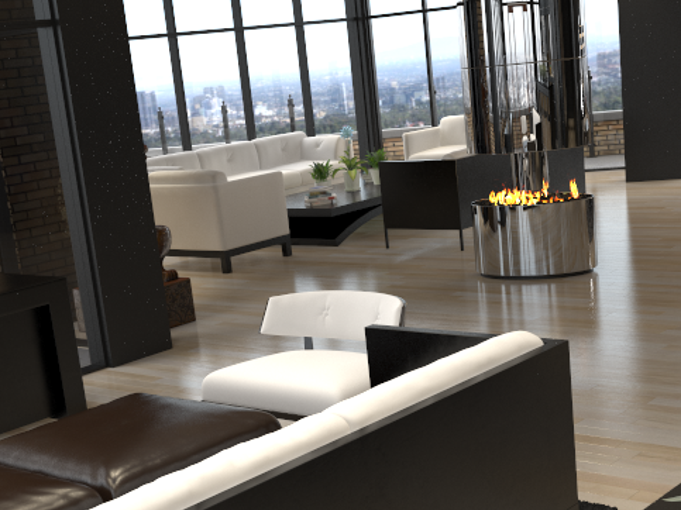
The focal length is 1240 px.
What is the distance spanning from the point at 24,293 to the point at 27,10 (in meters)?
1.82

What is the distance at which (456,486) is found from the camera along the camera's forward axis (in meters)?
3.52

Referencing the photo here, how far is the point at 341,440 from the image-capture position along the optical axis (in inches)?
125

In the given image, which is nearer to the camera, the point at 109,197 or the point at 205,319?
the point at 109,197

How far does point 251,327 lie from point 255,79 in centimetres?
640

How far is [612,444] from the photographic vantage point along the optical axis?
17.0ft

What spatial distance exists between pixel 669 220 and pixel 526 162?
2.46m

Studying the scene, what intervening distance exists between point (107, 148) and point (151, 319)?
1.08 m

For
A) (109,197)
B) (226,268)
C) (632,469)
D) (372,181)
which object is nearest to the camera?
(632,469)

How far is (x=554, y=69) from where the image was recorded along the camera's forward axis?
8526 millimetres

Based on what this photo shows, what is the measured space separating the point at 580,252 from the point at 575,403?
3088 mm

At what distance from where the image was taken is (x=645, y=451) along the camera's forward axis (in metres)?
5.05

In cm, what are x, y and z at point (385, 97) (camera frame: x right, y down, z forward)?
(55, -191, 1553)

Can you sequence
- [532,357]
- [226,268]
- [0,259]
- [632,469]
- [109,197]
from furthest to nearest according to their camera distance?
[226,268] > [109,197] > [0,259] > [632,469] > [532,357]

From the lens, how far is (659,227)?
10.4 meters

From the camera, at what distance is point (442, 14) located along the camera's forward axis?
1512 cm

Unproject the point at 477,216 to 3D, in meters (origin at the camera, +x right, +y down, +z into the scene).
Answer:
(0.98, -0.27, 9.00)

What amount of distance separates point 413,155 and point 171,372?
693 cm

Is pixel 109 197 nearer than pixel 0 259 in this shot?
No

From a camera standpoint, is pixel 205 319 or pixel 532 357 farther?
pixel 205 319

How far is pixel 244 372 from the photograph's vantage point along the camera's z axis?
206 inches

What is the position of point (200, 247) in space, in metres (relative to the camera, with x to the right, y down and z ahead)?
(-1.18, -0.06, 10.54)

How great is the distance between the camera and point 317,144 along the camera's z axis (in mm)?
13992
